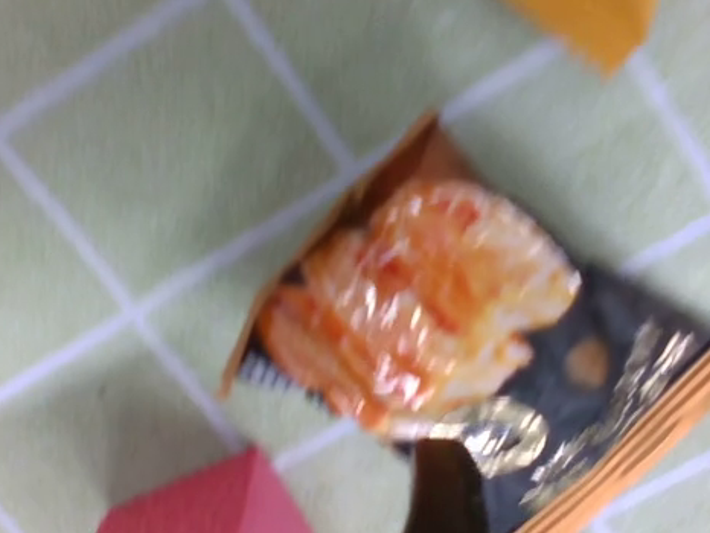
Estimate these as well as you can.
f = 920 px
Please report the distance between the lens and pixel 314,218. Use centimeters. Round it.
16 cm.
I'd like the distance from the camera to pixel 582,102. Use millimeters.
157 mm.
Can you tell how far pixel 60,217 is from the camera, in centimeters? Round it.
16 cm.
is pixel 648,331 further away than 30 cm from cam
No.
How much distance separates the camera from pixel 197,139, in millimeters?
160 mm.
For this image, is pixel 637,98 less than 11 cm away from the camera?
No.
